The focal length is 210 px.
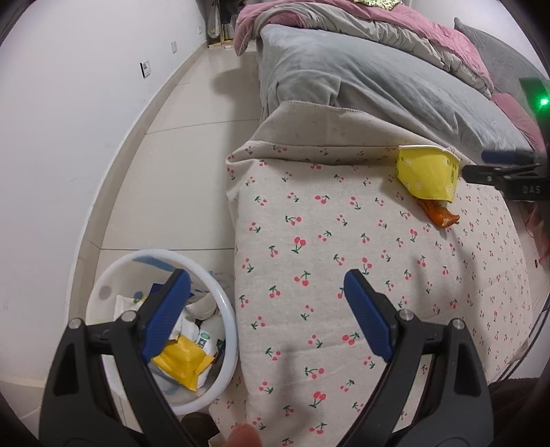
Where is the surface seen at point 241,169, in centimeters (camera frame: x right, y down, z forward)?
(-3.3, -6.2, 27.4)

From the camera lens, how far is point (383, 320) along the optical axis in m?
0.065

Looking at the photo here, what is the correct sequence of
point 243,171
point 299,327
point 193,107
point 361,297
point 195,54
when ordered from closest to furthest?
point 361,297
point 299,327
point 243,171
point 193,107
point 195,54

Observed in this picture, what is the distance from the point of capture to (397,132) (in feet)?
0.722

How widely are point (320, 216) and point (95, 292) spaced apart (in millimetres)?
280

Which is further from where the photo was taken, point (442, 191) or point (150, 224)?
point (150, 224)

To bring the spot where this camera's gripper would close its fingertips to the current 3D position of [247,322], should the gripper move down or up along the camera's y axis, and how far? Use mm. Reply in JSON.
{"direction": "down", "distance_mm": 59}

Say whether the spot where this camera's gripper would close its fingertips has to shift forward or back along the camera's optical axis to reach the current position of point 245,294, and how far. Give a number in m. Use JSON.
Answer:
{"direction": "forward", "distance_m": 0.053}

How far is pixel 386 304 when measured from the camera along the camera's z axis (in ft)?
0.244

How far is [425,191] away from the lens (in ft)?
0.696

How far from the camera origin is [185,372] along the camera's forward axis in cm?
18.0

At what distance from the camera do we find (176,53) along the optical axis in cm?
106.3

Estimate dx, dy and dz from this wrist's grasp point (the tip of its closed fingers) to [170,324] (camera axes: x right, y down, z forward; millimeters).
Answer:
(-42, 14, -52)

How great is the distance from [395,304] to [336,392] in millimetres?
105

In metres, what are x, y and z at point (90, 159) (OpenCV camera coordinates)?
(-0.573, -0.187, 0.494)

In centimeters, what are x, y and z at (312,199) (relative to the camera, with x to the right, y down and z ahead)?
(5.3, -1.9, 23.9)

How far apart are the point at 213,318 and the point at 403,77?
1.431 feet

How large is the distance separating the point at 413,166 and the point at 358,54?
0.177 meters

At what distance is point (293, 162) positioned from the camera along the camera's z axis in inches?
10.27

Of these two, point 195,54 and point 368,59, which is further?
point 195,54

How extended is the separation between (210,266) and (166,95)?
1081 mm

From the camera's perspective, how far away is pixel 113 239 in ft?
1.796

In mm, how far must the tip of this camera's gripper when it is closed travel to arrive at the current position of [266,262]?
68

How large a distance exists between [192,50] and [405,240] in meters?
2.032

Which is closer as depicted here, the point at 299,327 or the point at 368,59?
the point at 299,327

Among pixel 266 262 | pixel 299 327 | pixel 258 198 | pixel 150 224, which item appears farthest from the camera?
pixel 150 224

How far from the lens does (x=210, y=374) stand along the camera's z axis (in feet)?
0.670
